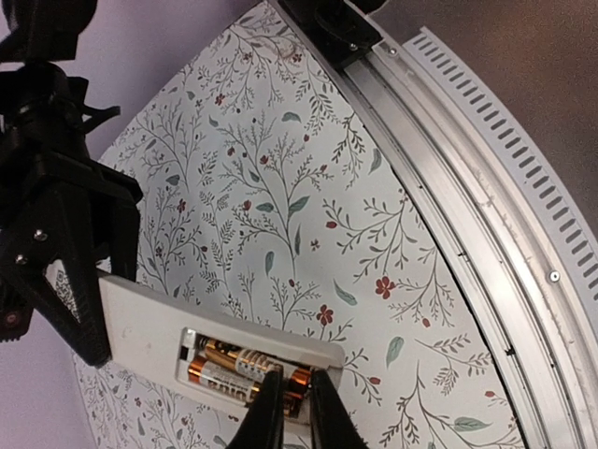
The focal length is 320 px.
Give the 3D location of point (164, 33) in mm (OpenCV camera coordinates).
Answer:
(-239, -338, 479)

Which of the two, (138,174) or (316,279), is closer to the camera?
(316,279)

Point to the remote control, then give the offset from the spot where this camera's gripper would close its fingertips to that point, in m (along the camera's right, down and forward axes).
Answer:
(140, 313), offset (-0.064, -0.014, 0.023)

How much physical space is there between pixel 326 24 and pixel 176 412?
539 millimetres

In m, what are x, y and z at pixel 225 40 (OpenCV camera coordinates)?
(-0.118, -0.297, 0.465)

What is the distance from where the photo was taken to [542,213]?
214 millimetres

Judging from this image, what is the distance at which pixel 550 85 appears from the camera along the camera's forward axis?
8.74 inches

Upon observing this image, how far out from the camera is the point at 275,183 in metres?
0.35

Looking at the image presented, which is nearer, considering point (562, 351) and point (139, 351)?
point (139, 351)

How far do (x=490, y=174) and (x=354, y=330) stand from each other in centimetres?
18.6

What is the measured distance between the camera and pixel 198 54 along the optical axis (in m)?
0.49

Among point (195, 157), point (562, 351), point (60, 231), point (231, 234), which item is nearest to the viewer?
point (60, 231)

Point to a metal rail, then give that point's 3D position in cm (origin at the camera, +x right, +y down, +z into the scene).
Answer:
[448, 178], at (13.7, -3.7, 26.2)

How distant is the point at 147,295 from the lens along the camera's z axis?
0.388 feet

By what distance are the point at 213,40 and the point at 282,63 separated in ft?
0.76

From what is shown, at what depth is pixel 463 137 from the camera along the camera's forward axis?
0.26 metres

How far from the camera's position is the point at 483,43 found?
26.2cm

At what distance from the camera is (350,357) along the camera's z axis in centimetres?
27.2

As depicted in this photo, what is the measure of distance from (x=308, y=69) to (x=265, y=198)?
17.0cm
